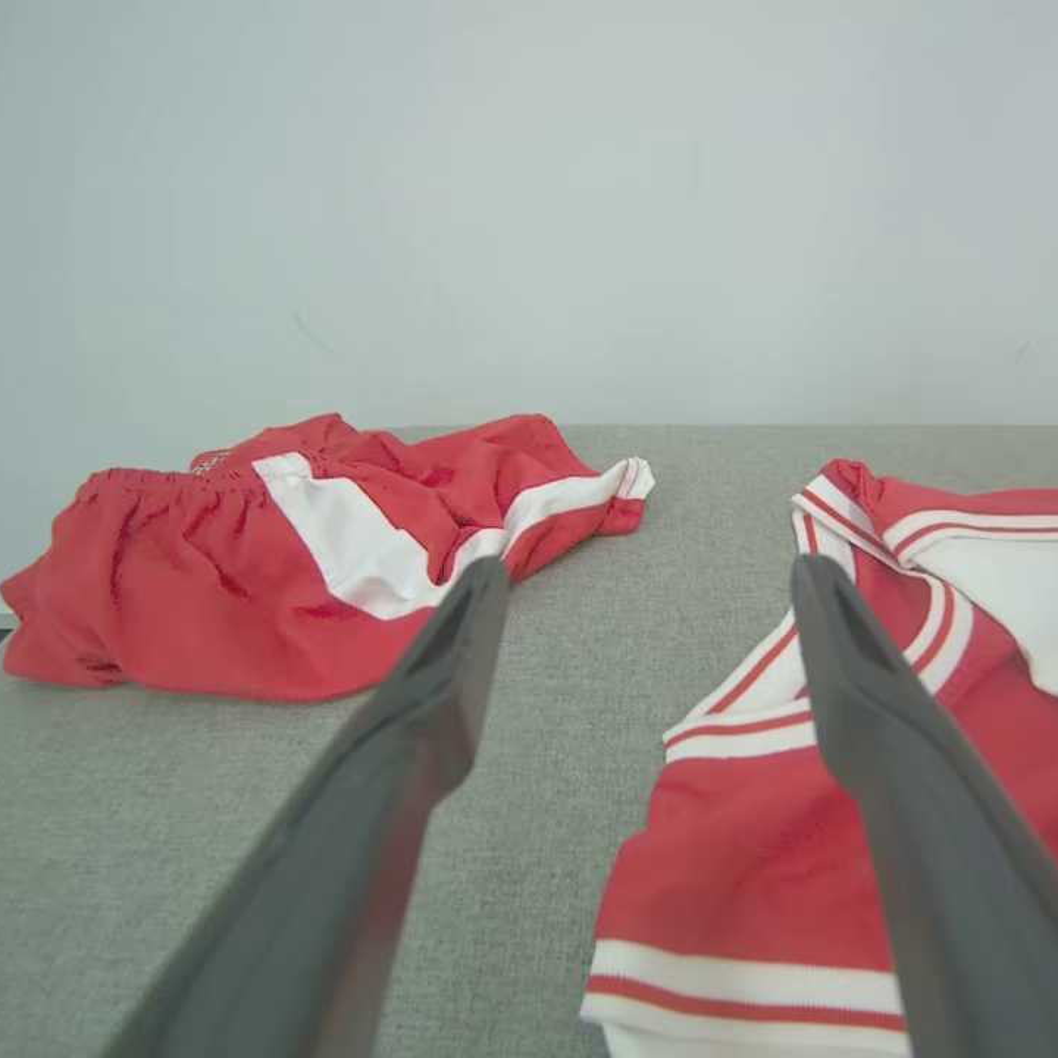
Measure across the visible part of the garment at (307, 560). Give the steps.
Real span ≈ 25.7 cm
Endpoints: (11, 635), (651, 475)
Span in pixels = √((651 - 11)² + (635 - 475)²) = 660 px
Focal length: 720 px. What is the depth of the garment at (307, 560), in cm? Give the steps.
Depth = focal length × real span / span in pixels = 720 × 25.7 / 660 = 28.0 cm
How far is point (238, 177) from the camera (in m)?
0.506
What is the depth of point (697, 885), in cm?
16.4
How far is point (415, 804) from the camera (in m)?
0.075
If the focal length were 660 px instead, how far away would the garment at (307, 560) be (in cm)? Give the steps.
Depth = focal length × real span / span in pixels = 660 × 25.7 / 660 = 25.7 cm
